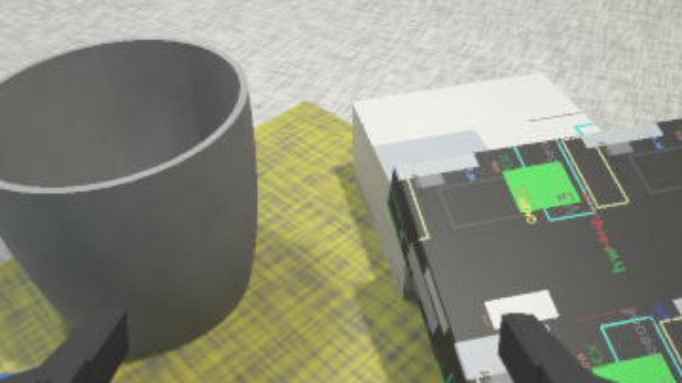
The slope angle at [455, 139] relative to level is 0°.
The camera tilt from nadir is 50°.
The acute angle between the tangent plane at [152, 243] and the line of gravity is 3°.
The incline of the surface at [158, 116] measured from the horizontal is 86°.
